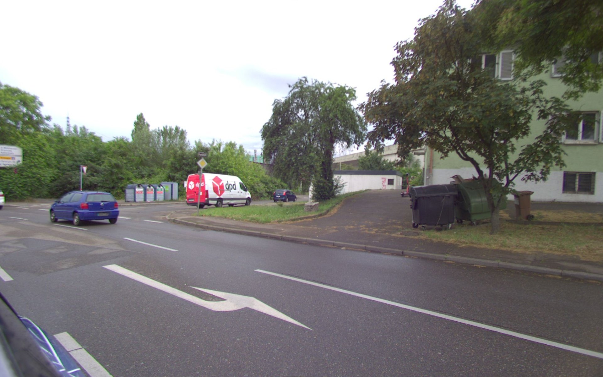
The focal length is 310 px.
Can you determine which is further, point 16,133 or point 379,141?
point 16,133

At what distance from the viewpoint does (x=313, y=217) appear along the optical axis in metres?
13.4

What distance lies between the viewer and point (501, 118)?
8.74 meters

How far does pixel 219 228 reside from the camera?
482 inches

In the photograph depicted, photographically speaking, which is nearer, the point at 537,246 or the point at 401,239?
the point at 537,246

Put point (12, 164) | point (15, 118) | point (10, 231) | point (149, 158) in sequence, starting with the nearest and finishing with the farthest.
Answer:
1. point (10, 231)
2. point (12, 164)
3. point (15, 118)
4. point (149, 158)

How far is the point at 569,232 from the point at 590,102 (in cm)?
865

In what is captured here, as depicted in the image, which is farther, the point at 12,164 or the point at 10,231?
the point at 12,164

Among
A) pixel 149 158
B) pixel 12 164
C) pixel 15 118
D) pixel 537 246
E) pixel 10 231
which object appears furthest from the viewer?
pixel 149 158

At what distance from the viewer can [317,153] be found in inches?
653

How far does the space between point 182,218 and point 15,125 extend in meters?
25.9

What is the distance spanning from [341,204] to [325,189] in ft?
8.33

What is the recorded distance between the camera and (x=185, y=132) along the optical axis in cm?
4296

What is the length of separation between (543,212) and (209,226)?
12.4m

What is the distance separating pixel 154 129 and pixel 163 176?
880 cm

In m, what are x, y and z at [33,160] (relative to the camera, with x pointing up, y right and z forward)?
(2.30, -23.38, 27.86)

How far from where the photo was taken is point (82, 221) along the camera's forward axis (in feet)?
41.2

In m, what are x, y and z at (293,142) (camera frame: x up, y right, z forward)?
(2.28, -0.19, 16.24)

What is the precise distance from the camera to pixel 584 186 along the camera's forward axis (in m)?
14.0

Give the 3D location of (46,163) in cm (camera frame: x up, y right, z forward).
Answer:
(215, -2335, 2926)

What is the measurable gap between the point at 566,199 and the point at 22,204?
35965 millimetres

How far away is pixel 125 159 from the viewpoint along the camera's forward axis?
38159 millimetres

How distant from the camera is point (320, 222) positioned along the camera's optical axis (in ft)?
41.9
